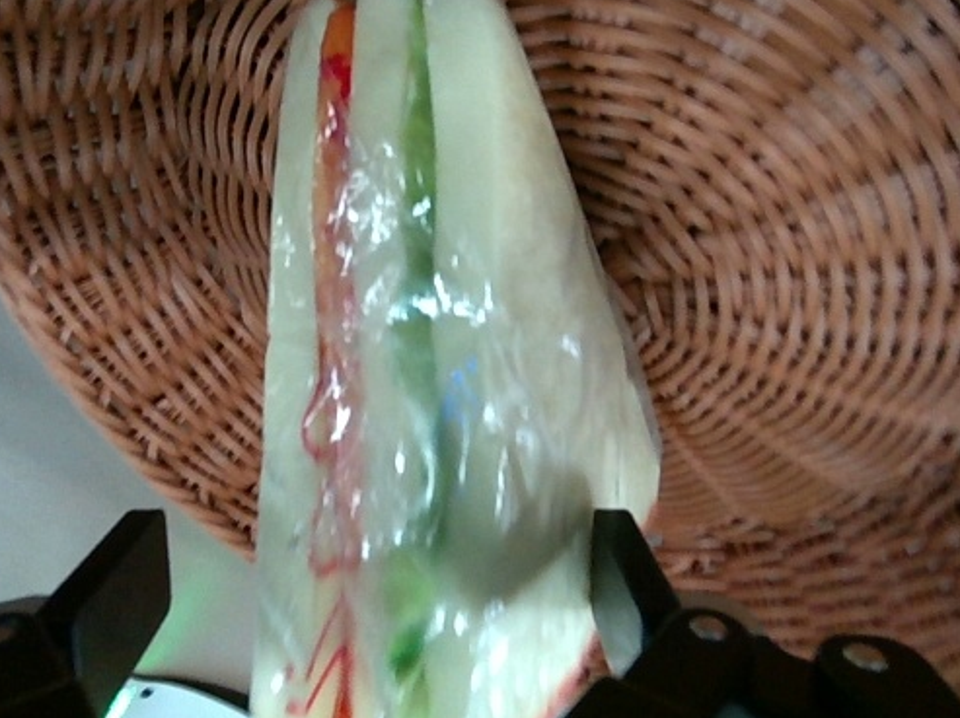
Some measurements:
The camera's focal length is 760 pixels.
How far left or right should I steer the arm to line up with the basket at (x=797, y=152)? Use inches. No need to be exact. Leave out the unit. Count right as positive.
3
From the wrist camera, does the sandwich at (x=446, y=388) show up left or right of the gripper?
right
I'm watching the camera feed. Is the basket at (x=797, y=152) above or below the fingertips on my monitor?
above
